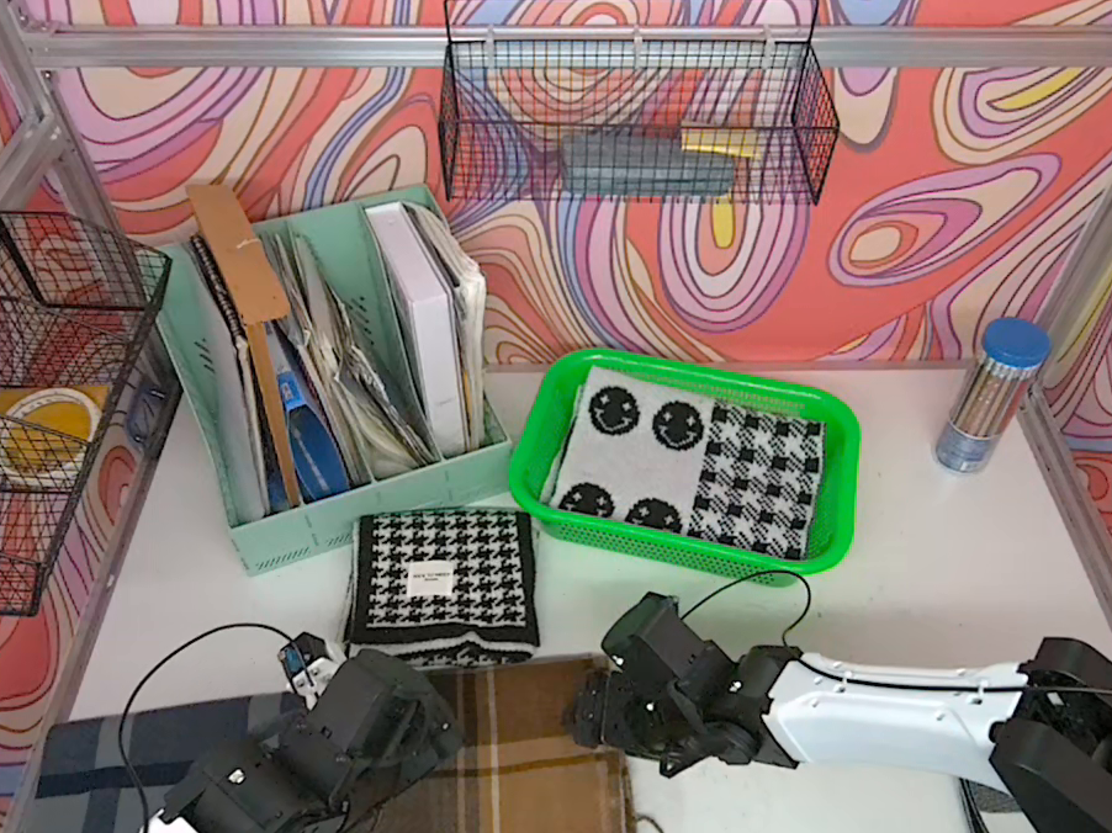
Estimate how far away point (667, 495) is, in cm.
102.5
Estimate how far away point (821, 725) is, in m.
0.592
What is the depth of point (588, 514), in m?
0.987
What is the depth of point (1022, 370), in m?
0.975
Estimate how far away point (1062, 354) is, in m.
1.209
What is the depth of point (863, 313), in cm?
120.6
